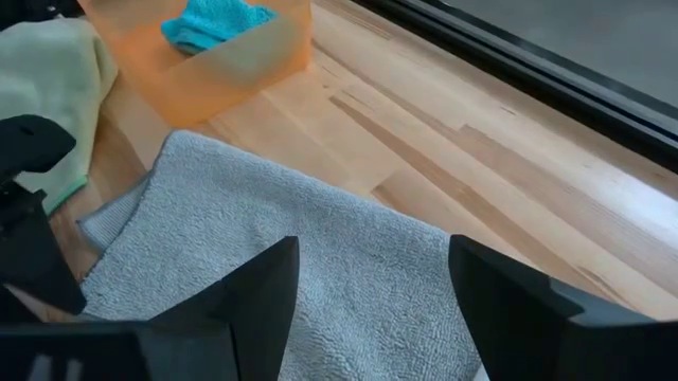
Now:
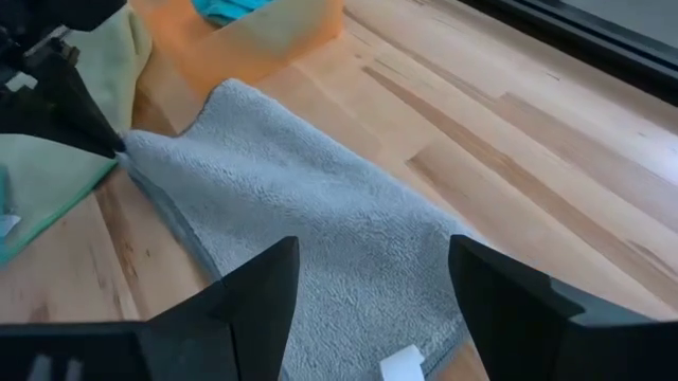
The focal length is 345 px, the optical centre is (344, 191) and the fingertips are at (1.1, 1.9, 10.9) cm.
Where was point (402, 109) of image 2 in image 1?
[368, 139]
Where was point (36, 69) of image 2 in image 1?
out of view
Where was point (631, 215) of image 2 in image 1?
[581, 242]
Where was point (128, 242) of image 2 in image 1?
[83, 271]
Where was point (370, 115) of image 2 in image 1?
[337, 145]
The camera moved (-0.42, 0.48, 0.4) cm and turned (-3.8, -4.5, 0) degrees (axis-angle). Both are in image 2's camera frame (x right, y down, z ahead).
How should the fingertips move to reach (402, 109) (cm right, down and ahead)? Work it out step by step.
Match in image 1: (368, 139)
Lens distortion: small
Without the rotation = (368, 139) rotated by (3.8, 4.5, 0) degrees = (396, 115)
Parallax in x = 396 - 402 = -6 px, too small to triangulate
Estimated depth ≈ 30.8 cm
Right of the camera = (x - centre x) · depth / focal length = (402 - 344) · 30.8 / 345 = 5.2 cm
Down from the camera = (y - centre y) · depth / focal length = (109 - 191) · 30.8 / 345 = -7.3 cm
Offset = (right, down, depth) - fingertips = (5.2, -7.3, 30.8) - (1.1, 1.9, 10.9) = (4.1, -9.2, 19.9) cm
Would the fingertips close on that exact spot? no
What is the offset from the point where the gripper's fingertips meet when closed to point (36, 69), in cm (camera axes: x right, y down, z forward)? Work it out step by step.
Match in image 1: out of view, so can't triangulate
Estimated depth ≈ 22.4 cm
Right of the camera ≈ -20.3 cm
Down from the camera ≈ -8.1 cm
Offset = (right, down, depth) - fingertips = (-20.3, -8.1, 22.4) - (1.1, 1.9, 10.9) = (-21.4, -10.0, 11.5) cm
Would the fingertips close on that exact spot? no
